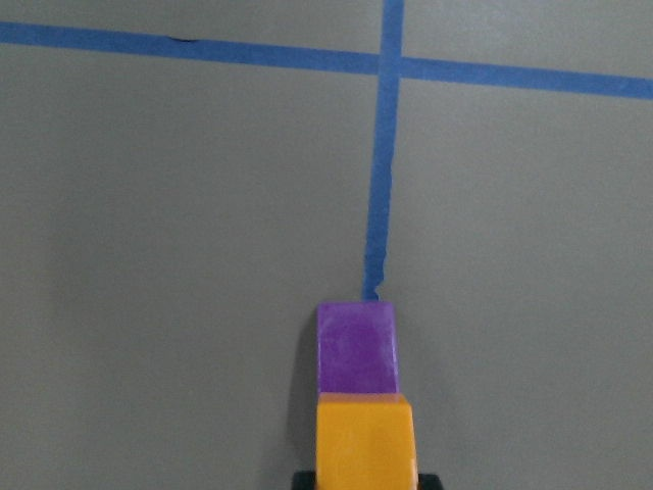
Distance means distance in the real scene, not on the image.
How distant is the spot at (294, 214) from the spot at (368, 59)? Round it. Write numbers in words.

Eight centimetres

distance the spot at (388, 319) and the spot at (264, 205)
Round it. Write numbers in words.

Eight centimetres

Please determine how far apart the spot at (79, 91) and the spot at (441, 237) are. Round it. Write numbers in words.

Eighteen centimetres

